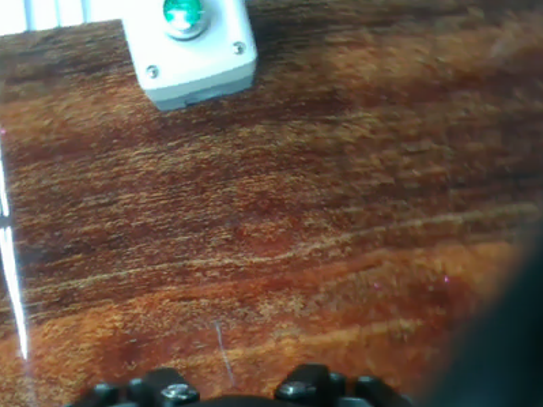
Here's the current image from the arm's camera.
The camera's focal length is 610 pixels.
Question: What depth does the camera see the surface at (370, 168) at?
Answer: 43.4 centimeters.

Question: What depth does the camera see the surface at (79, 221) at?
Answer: 42.1 centimeters.

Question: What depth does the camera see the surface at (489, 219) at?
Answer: 43.7 centimeters.

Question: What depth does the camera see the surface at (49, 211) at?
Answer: 41.9 centimeters.

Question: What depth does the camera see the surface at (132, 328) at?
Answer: 42.1 centimeters.

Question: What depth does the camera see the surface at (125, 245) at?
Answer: 42.3 centimeters.

